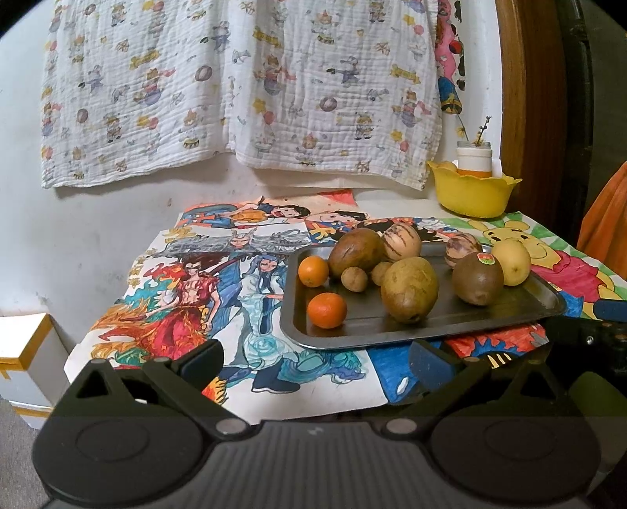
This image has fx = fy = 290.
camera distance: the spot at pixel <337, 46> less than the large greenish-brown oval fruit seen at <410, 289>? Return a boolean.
false
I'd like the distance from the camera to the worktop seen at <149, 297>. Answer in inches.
11.4 inches
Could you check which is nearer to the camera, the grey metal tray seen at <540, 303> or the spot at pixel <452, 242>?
the grey metal tray seen at <540, 303>
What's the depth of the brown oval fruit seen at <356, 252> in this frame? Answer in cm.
31.3 centimetres
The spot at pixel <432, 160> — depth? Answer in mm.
619 millimetres
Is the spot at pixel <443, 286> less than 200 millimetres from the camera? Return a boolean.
false
